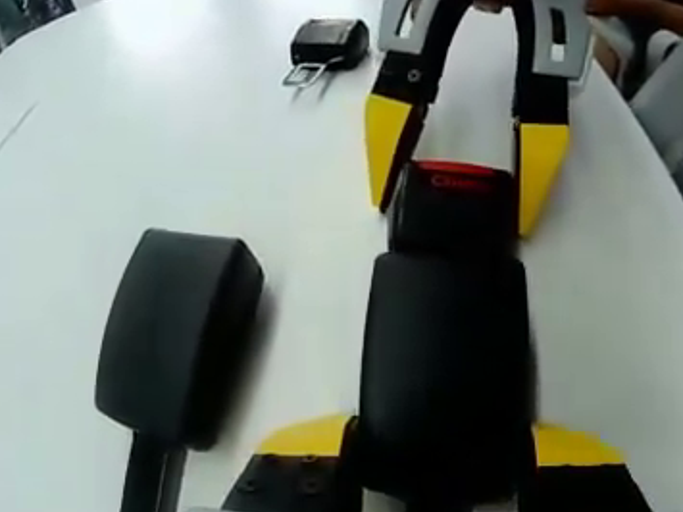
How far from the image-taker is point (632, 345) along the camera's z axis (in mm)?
127

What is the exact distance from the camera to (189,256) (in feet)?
0.46

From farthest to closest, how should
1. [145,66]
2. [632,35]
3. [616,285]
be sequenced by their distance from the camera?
[632,35], [145,66], [616,285]

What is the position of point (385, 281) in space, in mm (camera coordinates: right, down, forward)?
(13, 8, 124)

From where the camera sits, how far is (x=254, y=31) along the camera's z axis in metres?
0.33

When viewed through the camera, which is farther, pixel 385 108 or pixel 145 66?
pixel 145 66

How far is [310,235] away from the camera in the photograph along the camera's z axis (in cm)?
17.8

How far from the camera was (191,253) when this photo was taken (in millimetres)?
140

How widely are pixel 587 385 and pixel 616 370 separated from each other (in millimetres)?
15

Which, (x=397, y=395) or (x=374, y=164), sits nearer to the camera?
(x=397, y=395)

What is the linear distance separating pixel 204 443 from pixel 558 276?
0.15m

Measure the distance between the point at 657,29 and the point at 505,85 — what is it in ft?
2.40

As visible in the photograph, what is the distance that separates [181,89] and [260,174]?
13.5 centimetres

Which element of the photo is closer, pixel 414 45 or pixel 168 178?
pixel 414 45

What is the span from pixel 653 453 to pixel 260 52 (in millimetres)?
351

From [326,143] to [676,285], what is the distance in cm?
19.1

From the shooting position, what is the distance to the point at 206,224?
18.9 cm

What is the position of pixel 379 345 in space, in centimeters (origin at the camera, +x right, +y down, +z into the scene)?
(1.0, 2.6, 11.5)

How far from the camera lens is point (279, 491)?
0.07 meters

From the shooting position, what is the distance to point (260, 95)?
25.3 centimetres

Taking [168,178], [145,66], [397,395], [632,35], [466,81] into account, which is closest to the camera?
[397,395]

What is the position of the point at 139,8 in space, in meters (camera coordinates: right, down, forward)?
(-0.324, -0.345, 0.469)

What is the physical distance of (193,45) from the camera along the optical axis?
0.33 meters
